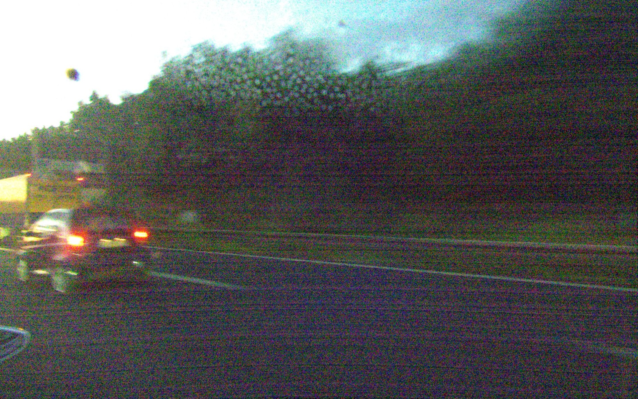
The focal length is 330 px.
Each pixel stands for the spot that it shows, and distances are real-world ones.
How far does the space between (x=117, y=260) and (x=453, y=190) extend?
12055 millimetres

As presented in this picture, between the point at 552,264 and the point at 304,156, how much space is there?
11.6 meters

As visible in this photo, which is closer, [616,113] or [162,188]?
[616,113]

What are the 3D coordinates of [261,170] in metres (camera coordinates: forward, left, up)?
(23.89, 4.25, 2.46)

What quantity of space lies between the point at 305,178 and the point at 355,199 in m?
4.53

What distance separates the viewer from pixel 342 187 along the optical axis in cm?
1543

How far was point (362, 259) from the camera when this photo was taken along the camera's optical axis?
9.46 m

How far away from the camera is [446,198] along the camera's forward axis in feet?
45.0

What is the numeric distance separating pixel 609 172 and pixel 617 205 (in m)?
1.08

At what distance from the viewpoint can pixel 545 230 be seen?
33.9ft

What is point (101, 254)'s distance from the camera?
17.8ft

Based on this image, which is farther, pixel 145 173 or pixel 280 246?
pixel 145 173

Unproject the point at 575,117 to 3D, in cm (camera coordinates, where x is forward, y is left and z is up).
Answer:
(1228, -964, 318)

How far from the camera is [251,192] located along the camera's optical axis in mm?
21783

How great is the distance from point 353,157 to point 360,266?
8.69 metres

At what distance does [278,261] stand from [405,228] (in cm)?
581

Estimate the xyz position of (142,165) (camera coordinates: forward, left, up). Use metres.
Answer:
(25.19, 13.66, 2.95)

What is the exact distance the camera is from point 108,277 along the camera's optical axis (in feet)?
17.9

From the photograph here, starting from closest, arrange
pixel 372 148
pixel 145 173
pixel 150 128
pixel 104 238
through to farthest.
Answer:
1. pixel 104 238
2. pixel 372 148
3. pixel 150 128
4. pixel 145 173

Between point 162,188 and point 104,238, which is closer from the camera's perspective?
point 104,238

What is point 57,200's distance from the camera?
13.9 metres

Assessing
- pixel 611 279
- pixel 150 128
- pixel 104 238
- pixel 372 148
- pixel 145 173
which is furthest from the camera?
pixel 145 173

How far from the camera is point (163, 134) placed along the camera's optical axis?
25.1 metres
